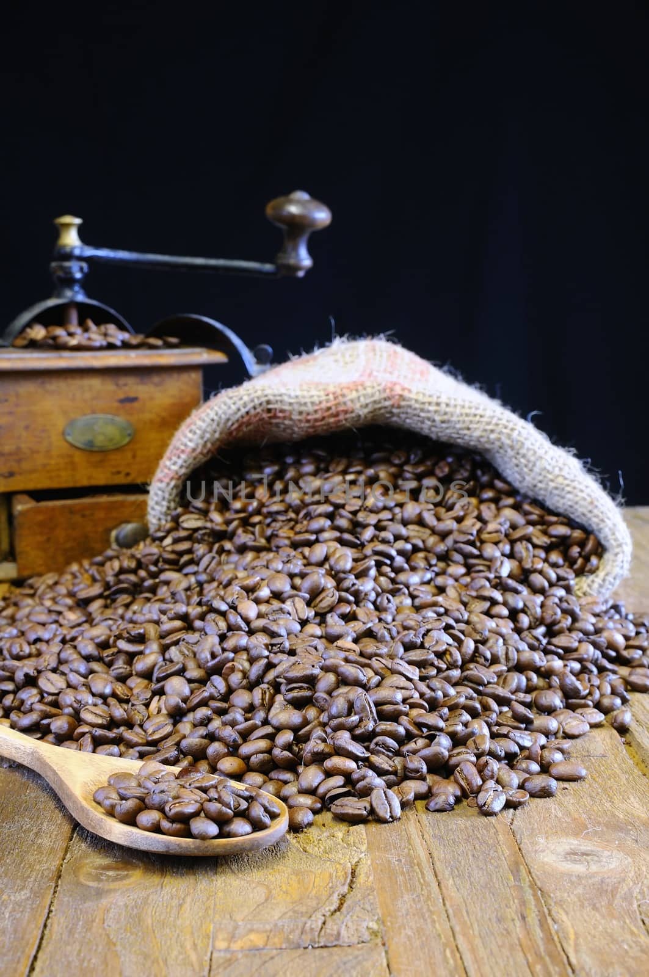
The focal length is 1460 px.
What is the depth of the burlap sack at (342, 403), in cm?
68.5
